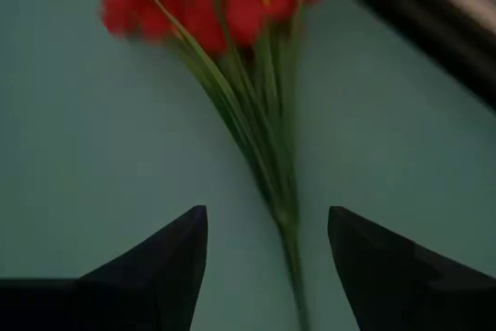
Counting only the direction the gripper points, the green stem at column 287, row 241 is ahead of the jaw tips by 47 mm.
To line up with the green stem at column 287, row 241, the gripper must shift right.
